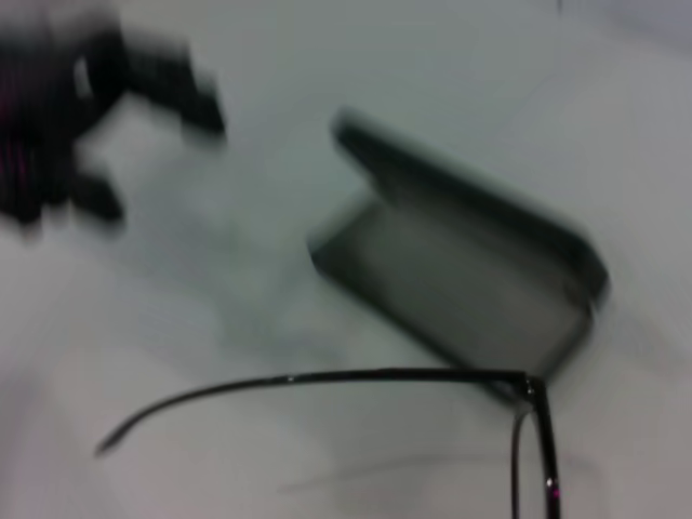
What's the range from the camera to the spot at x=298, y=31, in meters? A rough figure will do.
Its depth is about 0.51 meters.

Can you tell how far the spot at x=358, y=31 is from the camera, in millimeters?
Estimated at 493 millimeters.

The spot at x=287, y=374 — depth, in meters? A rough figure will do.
Somewhere near 0.36 meters.

